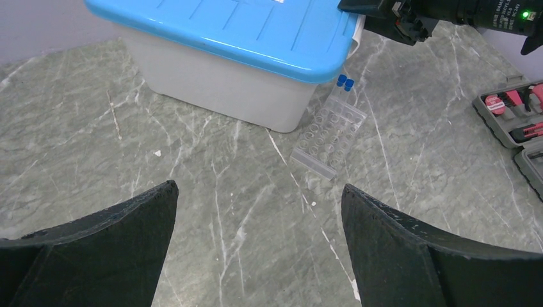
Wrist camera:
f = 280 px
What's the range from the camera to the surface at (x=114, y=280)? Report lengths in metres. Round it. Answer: 0.09 m.
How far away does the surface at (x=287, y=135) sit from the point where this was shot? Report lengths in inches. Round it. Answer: 19 in.
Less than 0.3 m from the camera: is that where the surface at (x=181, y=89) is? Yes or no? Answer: No.
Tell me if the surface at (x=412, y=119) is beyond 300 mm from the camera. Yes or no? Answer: Yes.
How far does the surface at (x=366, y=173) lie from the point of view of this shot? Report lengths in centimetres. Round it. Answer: 47 cm.
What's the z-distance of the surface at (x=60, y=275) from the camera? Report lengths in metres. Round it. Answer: 0.07 m.
